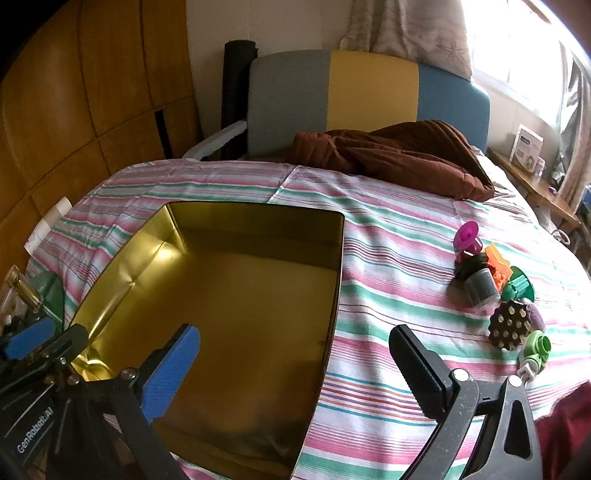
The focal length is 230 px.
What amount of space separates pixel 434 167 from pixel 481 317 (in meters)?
0.312

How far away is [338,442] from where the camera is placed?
0.137m

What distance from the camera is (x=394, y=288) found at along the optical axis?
0.248m

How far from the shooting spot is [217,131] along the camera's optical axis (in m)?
1.247

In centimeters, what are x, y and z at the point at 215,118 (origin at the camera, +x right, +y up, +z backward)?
(-50.4, 88.9, -118.4)

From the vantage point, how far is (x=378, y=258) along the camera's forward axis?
279 millimetres

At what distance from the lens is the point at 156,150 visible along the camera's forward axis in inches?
37.05

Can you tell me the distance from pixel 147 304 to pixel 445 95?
1.148 metres

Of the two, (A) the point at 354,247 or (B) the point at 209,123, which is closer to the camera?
(A) the point at 354,247

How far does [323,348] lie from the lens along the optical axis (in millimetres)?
203

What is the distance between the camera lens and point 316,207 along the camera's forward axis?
359 millimetres

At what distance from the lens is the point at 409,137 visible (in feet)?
1.721

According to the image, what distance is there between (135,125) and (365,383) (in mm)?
1250

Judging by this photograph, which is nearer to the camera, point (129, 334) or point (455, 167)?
point (129, 334)

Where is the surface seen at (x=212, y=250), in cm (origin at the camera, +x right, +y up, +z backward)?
(-11.3, 1.1, -30.2)

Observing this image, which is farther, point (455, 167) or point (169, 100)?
point (169, 100)

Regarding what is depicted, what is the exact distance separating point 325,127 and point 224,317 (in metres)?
0.892
